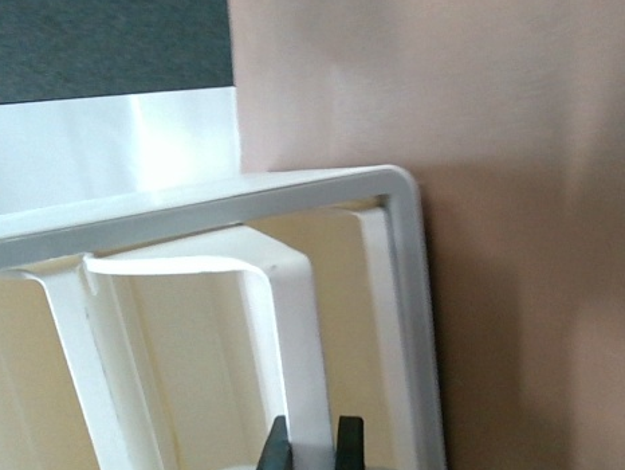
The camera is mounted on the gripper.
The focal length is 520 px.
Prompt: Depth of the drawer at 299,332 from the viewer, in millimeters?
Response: 140mm

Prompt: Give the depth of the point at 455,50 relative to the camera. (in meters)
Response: 0.206m

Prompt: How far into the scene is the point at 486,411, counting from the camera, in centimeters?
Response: 22.2cm

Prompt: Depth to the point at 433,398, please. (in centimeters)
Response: 25.3cm

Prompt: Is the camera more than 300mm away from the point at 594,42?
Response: no

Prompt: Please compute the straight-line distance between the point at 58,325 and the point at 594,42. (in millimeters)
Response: 208mm

